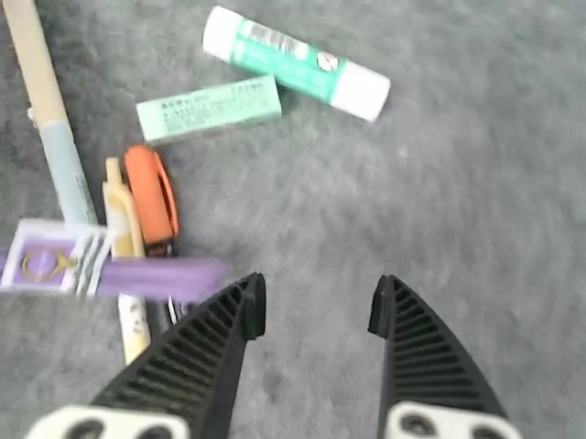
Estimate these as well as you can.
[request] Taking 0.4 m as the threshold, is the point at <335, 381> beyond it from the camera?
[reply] No.
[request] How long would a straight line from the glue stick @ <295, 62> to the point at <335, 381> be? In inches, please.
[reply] About 5.7 in apart.
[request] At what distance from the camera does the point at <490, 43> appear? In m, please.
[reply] 0.203 m from the camera.
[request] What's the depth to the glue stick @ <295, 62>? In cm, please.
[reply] Maybe 17.7 cm.
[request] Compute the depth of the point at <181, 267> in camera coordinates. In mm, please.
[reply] Roughly 171 mm from the viewpoint.
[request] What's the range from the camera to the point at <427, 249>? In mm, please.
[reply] I'd say 198 mm.
